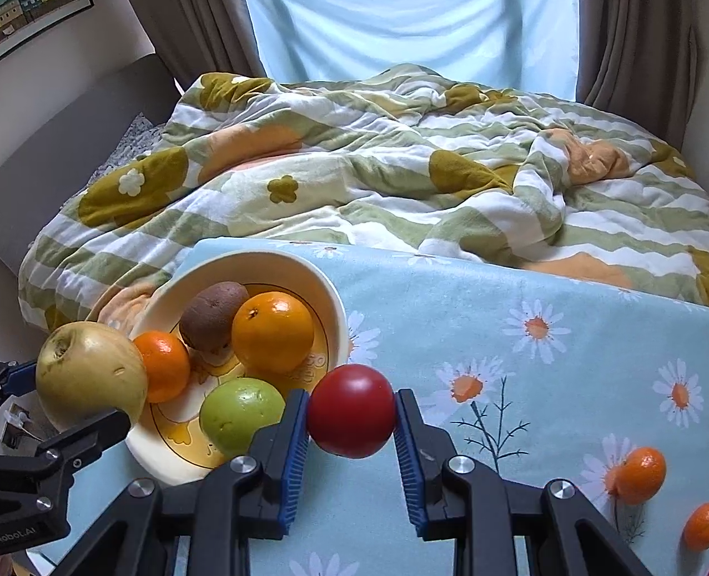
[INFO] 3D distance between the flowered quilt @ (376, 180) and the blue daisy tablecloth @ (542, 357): 0.519 m
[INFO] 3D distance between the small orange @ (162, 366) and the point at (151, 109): 1.437 m
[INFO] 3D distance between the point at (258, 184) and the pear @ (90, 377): 0.616 m
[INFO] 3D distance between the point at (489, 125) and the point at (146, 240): 0.888 m
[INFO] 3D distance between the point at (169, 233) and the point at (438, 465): 0.749 m
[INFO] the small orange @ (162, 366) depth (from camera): 0.218 m
